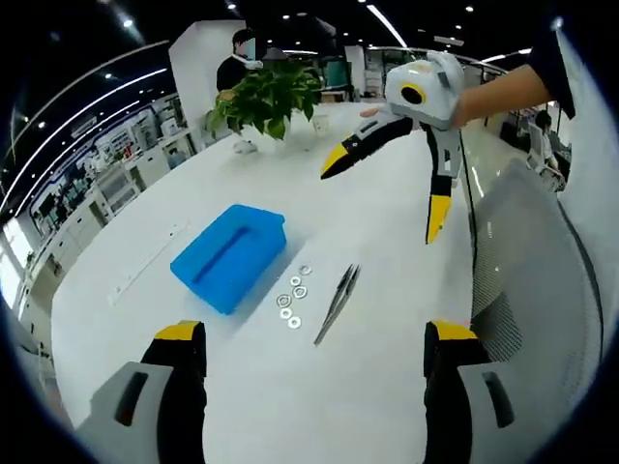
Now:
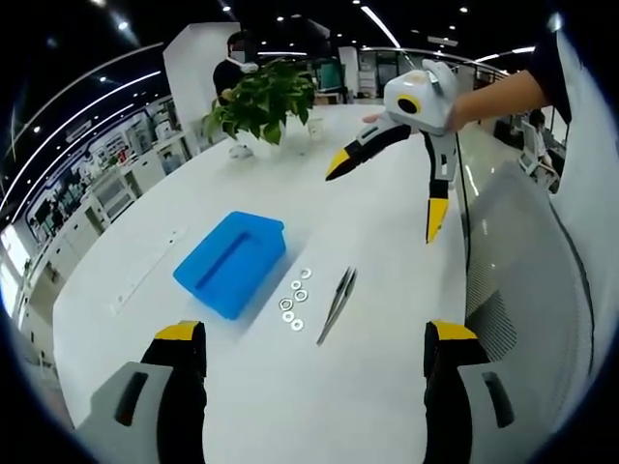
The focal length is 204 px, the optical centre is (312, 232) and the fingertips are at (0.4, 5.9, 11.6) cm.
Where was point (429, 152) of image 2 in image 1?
[431, 146]
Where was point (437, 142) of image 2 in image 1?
[440, 137]
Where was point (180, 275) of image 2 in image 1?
[177, 269]
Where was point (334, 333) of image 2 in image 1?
[333, 331]
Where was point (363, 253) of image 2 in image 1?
[364, 250]
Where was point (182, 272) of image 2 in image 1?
[179, 265]
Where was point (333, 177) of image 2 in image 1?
[331, 174]
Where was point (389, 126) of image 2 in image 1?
[390, 119]
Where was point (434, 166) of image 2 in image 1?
[437, 161]
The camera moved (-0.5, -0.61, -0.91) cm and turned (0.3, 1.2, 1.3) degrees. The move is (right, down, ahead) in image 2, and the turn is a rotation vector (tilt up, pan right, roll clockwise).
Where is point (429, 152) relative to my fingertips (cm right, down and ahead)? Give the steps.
Match in image 1: (431, 146)
Lens distortion: too large to triangulate
Depth by eye ≈ 19.6 cm
Right of the camera ≈ 13.7 cm
Down from the camera ≈ -9.4 cm
Offset = (right, down, depth) - fingertips = (13.7, -9.4, 19.6) - (0.4, 5.9, 11.6) = (13.3, -15.3, 8.0) cm
Is that point where the fingertips would close? no
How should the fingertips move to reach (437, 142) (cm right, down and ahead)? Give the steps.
Match in image 1: (440, 137)
Lens distortion: too large to triangulate
Depth by eye ≈ 18.5 cm
Right of the camera ≈ 14.3 cm
Down from the camera ≈ -10.3 cm
Offset = (right, down, depth) - fingertips = (14.3, -10.3, 18.5) - (0.4, 5.9, 11.6) = (13.9, -16.2, 6.9) cm
Is that point where the fingertips would close? no
